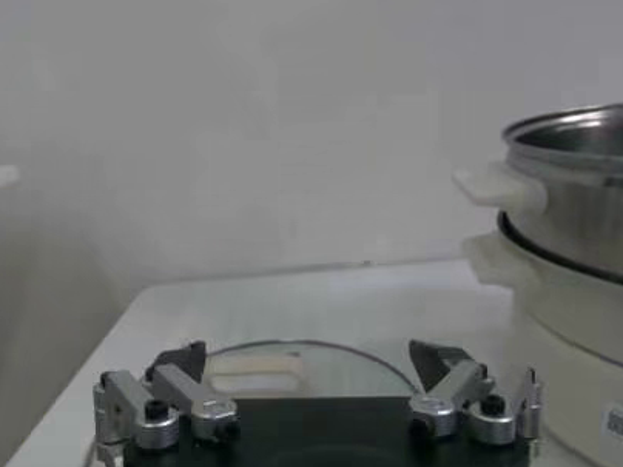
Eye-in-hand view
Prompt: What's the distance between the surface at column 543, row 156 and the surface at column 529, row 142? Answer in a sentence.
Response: distance from the surface at column 543, row 156 to the surface at column 529, row 142 is roughly 119 mm

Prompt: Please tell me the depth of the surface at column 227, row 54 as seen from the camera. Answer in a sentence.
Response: The surface at column 227, row 54 sits 660 mm from the camera.

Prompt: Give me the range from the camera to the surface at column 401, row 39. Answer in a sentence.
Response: Relative to the camera, the surface at column 401, row 39 sits at a depth of 654 mm.

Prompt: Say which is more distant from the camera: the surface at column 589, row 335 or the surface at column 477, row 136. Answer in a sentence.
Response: Given the surface at column 589, row 335 and the surface at column 477, row 136, the farther one from the lens is the surface at column 477, row 136.

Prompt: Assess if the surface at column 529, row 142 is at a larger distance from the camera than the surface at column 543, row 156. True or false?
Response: true

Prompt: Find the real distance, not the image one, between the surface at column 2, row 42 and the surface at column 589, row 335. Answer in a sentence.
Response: The distance of the surface at column 2, row 42 from the surface at column 589, row 335 is about 750 mm.

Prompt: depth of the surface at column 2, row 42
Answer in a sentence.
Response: The surface at column 2, row 42 has a depth from the camera of 655 mm.

